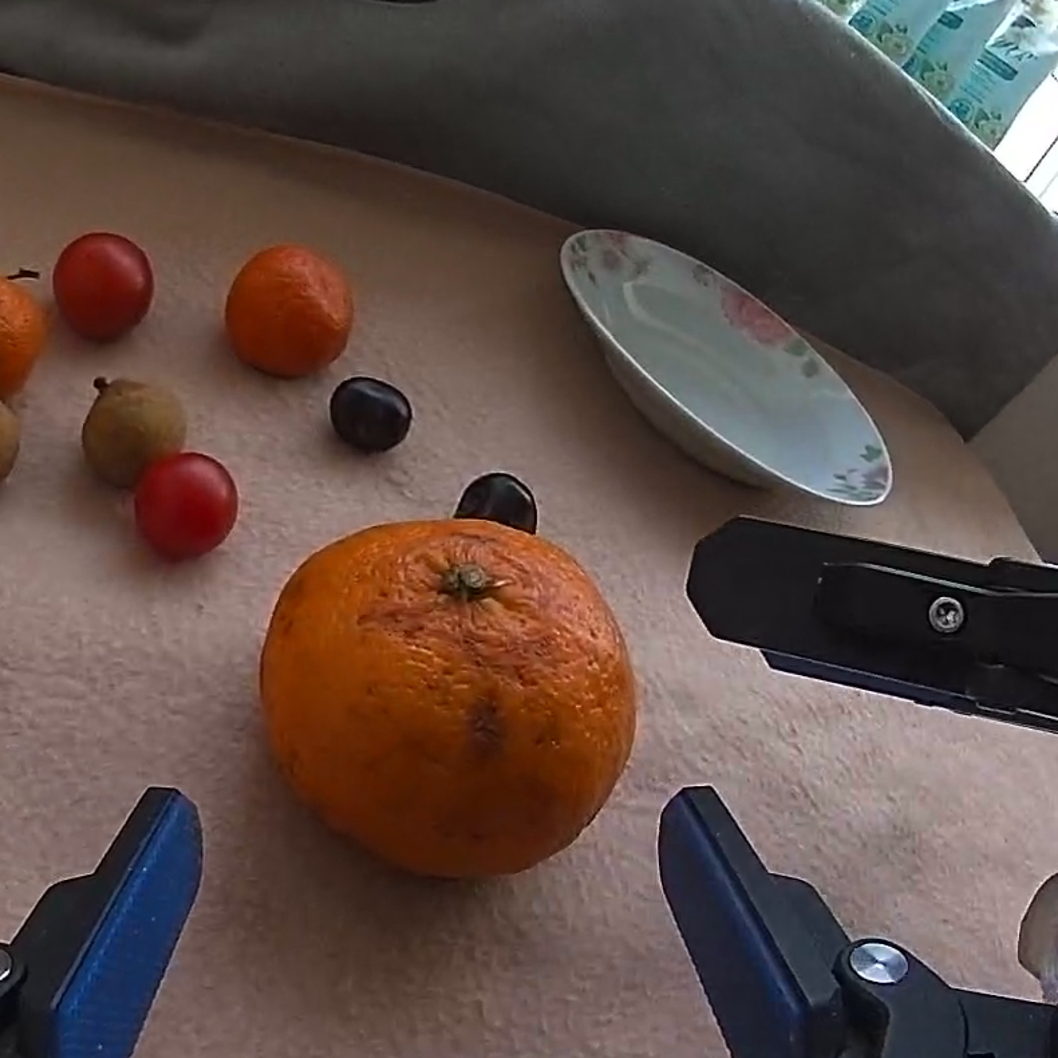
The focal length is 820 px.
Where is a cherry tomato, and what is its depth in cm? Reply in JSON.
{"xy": [182, 496], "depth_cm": 17.7}
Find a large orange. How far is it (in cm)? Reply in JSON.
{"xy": [443, 670], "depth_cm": 13.0}
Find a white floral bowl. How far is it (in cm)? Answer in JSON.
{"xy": [711, 368], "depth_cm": 36.5}
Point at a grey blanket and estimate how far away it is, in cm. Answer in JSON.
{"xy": [630, 72], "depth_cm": 31.0}
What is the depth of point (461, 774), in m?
0.128
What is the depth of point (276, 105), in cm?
30.7
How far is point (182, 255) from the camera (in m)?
0.265
